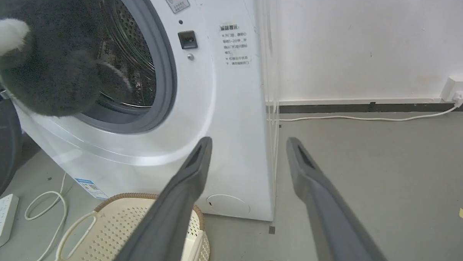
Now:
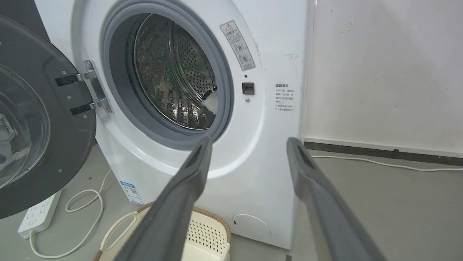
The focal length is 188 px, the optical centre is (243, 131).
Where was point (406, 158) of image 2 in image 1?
[382, 109]
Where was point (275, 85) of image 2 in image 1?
[219, 28]
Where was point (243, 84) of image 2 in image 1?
[180, 35]
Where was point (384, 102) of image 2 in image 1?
[359, 53]
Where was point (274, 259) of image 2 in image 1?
[256, 232]
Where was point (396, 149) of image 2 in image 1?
[372, 102]
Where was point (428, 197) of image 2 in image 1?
[405, 146]
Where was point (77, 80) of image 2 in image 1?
out of view
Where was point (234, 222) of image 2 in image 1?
[209, 203]
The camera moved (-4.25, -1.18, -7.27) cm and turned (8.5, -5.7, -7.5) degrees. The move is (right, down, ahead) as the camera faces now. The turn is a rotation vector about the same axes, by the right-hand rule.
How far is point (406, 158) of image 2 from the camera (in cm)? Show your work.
Same point in image 1: (382, 109)
Lens distortion: small
Corrected for the turn = (382, 109) rotated by (-8.5, 5.7, 7.5) degrees = (413, 157)
Parallax in x = 413 - 406 = 7 px, too small to triangulate
Depth ≈ 79.0 cm
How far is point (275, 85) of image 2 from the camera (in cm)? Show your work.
Same point in image 1: (219, 28)
Lens distortion: small
Corrected for the turn = (219, 28) rotated by (-8.5, 5.7, 7.5) degrees = (250, 61)
Parallax in x = 250 - 275 = -25 px
Pixels from centre = 250 - 243 = 7 px
Depth = (focal length * move right - pixels from centre * move ahead) / parallax = (188 * (-4.25) - 7 * (-7.27)) / (-25) = (-799 - (-50.89)) / (-25) = -748.11 / (-25) = 29.9 cm
